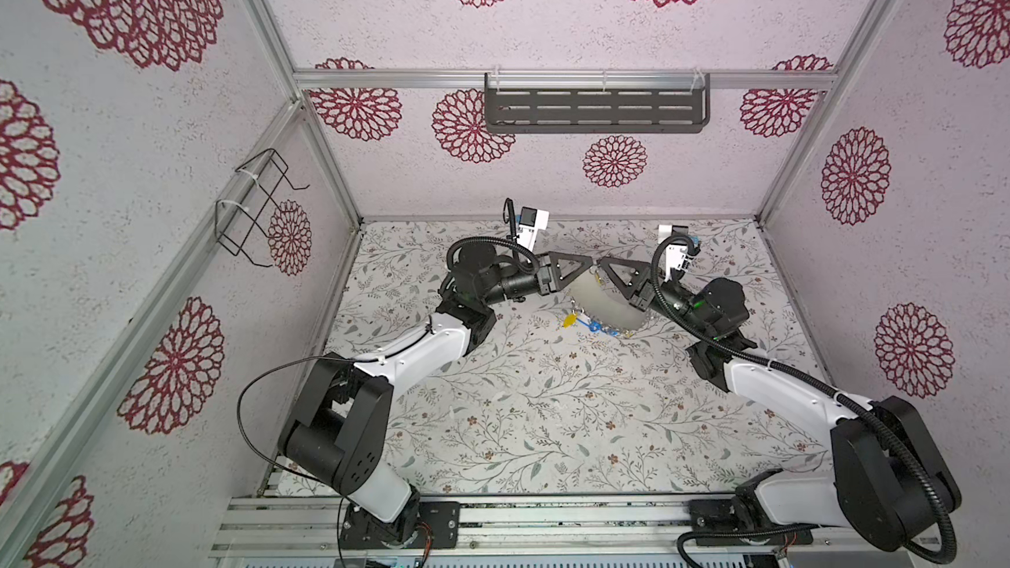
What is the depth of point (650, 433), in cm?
86.0
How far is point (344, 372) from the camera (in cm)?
49.2
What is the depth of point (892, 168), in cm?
84.3
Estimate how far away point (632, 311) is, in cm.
104.2
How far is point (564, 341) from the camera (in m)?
0.991
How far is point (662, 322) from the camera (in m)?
1.023
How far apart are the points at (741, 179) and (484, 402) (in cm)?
89.3
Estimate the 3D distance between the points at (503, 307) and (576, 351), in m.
0.208
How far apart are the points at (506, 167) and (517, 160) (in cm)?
3.5
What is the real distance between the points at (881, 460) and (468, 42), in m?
0.946
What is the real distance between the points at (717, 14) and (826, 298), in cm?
68.5
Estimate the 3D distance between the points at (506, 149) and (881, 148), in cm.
80.9
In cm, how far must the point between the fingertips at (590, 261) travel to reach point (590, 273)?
2.1
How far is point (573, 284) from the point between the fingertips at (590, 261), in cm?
5.3
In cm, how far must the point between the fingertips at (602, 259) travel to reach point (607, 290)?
5.6
